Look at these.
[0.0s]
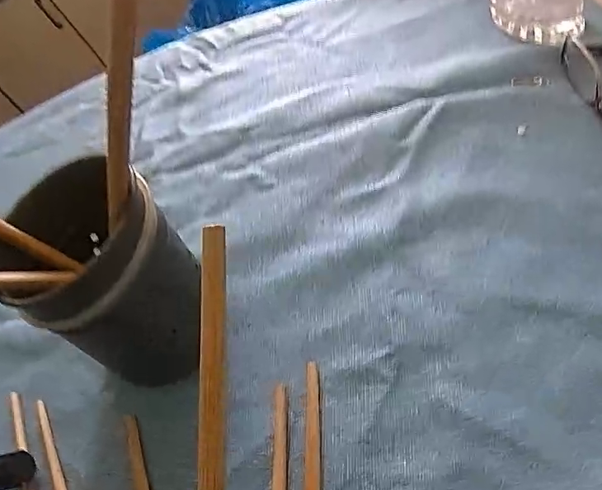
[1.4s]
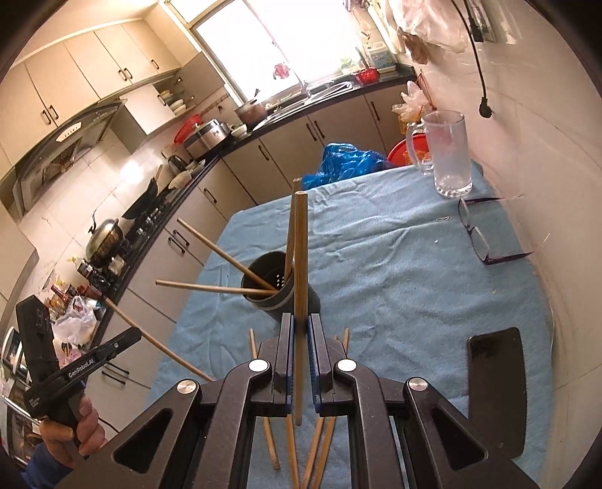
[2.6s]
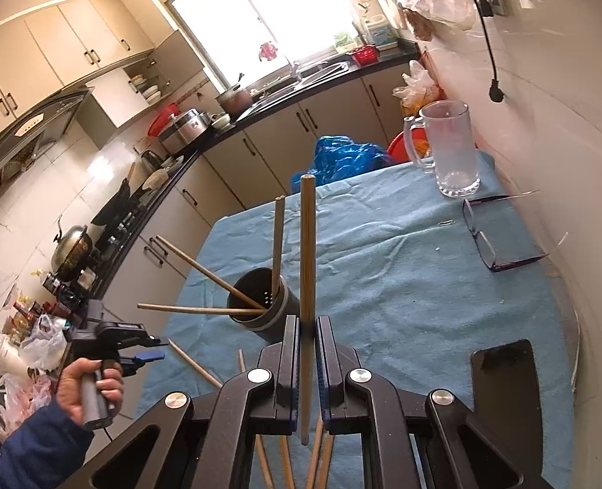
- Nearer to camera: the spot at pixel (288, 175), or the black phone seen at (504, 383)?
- the black phone seen at (504, 383)
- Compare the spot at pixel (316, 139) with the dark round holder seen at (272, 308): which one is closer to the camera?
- the dark round holder seen at (272, 308)
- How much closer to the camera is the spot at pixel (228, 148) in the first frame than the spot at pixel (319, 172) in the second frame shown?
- 56.9 cm
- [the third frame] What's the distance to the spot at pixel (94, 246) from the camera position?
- about 119.1 cm
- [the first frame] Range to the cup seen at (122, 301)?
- about 19.6 cm
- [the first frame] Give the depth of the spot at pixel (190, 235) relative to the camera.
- about 31.2 cm
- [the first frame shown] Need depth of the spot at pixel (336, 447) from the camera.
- about 20.6 cm
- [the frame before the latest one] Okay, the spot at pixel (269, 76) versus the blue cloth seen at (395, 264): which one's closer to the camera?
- the blue cloth seen at (395, 264)
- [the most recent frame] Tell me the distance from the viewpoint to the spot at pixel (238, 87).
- about 158.0 cm
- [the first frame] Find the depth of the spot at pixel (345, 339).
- about 23.8 cm
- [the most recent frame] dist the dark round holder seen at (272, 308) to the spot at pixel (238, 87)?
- about 177.2 cm
